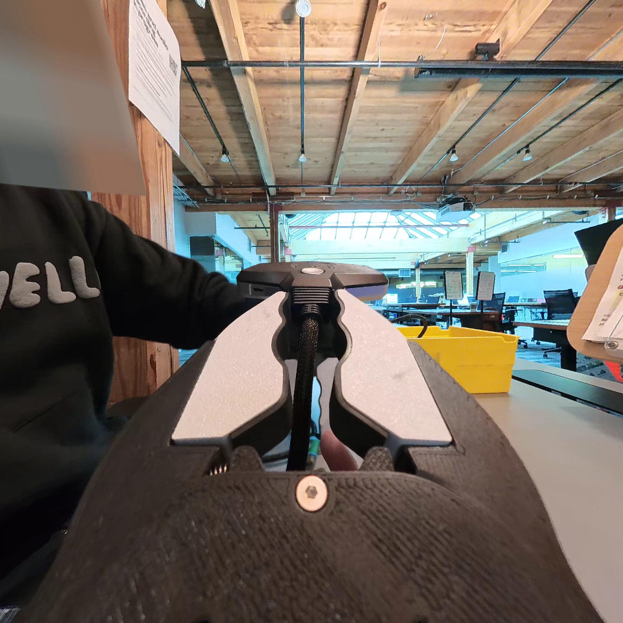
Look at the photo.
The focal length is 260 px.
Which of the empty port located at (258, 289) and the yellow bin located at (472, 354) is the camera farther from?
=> the yellow bin
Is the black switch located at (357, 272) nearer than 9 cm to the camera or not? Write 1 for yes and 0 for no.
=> 0
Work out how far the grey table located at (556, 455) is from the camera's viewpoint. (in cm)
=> around 28 cm
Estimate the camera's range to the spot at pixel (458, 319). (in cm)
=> around 388 cm
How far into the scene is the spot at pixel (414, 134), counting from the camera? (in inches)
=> around 157 in
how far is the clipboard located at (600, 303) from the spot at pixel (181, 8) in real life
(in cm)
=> around 354 cm
